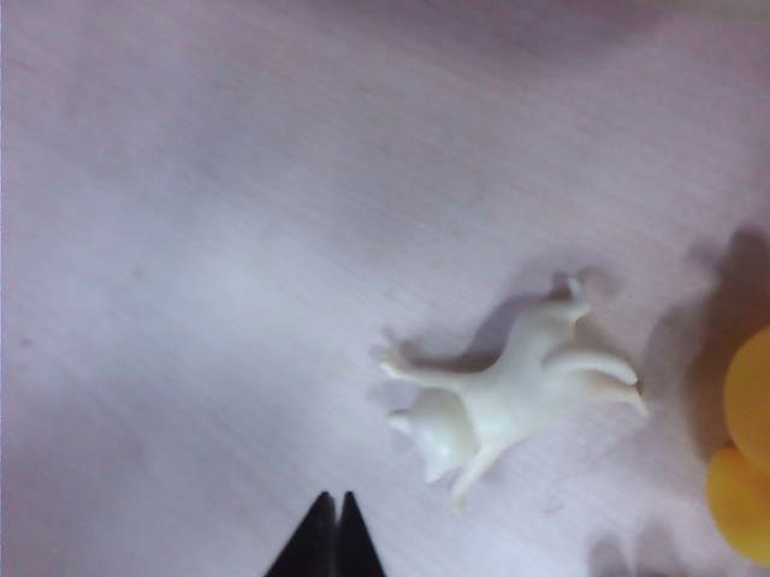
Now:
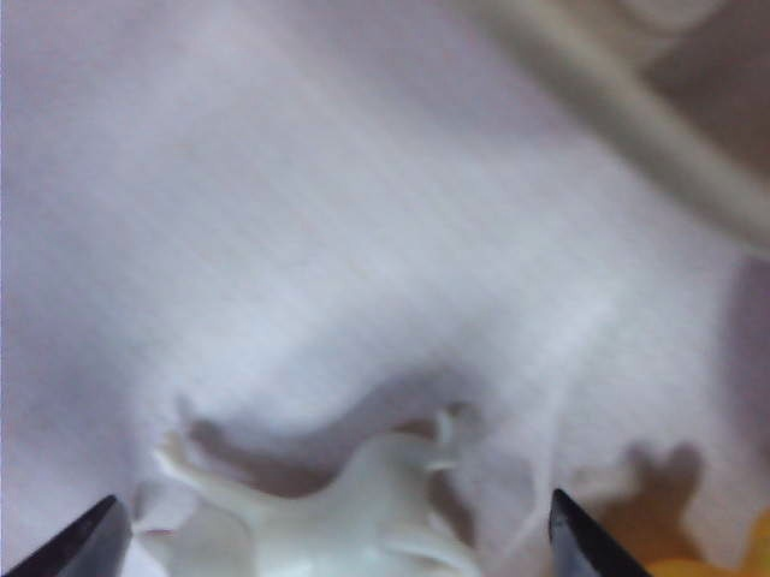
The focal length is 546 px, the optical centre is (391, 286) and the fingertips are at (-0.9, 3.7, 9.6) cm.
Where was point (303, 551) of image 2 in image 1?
[496, 396]
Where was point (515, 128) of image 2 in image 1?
[602, 39]
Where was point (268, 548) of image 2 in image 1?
[471, 400]
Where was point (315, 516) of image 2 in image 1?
[497, 371]
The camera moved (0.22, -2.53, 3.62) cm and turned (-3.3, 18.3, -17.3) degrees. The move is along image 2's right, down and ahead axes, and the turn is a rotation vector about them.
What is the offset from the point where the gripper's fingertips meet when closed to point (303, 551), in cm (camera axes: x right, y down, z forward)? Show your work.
In image 1: (496, 396)
Lens distortion: small
Corrected for the turn = (496, 396) rotated by (3.3, -18.3, 17.3) degrees = (290, 363)
Disparity in y = 363 - 551 = -188 px
Pixels from centre = 363 - 286 = 77 px
Depth = (focal length * move down - pixels from centre * move ahead) / disparity = (546 * (-2.53) - 77 * 3.62) / (-188) = (-1381.38 - 278.74) / (-188) = -1660.12 / (-188) = 8.8 cm
Right of the camera = (x - centre x) * depth / focal length = (303 - 391) * 8.8 / 546 = -1.4 cm
Down from the camera = (y - centre y) * depth / focal length = (551 - 286) * 8.8 / 546 = 4.3 cm
Offset = (right, down, depth) - fingertips = (-1.4, 4.3, 8.8) - (-0.9, 3.7, 9.6) = (-0.5, 0.6, -0.8) cm
Between the fingers? yes
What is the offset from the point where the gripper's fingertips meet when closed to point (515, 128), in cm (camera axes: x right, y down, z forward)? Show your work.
In image 1: (602, 39)
Lens distortion: small
Corrected for the turn = (602, 39) rotated by (3.3, -18.3, 17.3) degrees = (486, 68)
Disparity in y = 68 - 128 = -60 px
Pixels from centre = 68 - 286 = -218 px
Depth = (focal length * move down - pixels from centre * move ahead) / disparity = (546 * (-2.53) - (-218) * 3.62) / (-60) = (-1381.38 - (-789.16)) / (-60) = -592.22 / (-60) = 9.9 cm
Right of the camera = (x - centre x) * depth / focal length = (515 - 391) * 9.9 / 546 = 2.2 cm
Down from the camera = (y - centre y) * depth / focal length = (128 - 286) * 9.9 / 546 = -2.9 cm
Offset = (right, down, depth) - fingertips = (2.2, -2.9, 9.9) - (-0.9, 3.7, 9.6) = (3.1, -6.6, 0.3) cm
Between the fingers? no
